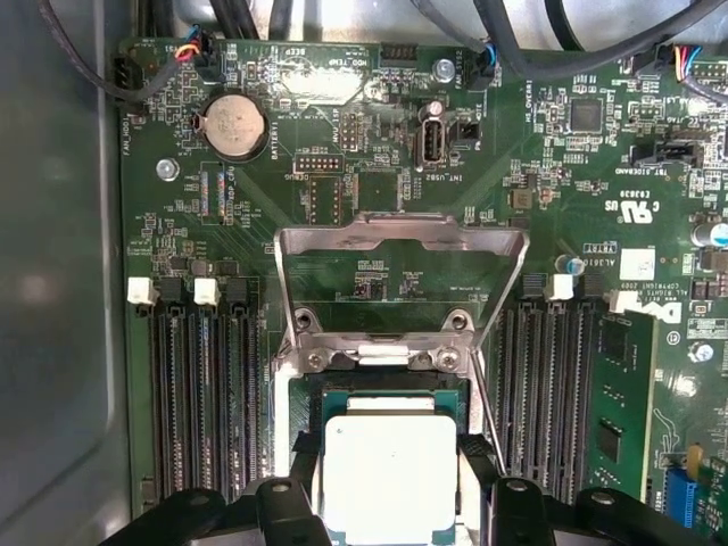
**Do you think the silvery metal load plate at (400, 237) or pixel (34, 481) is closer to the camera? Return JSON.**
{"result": "pixel (34, 481)"}

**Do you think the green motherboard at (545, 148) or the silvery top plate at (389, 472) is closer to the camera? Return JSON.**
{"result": "silvery top plate"}

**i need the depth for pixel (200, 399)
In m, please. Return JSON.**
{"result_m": 0.160}

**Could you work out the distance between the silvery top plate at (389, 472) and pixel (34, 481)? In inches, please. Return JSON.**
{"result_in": 3.8}

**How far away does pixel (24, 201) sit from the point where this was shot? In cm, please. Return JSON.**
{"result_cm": 11.2}

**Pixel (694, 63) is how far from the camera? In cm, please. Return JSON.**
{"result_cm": 16.1}

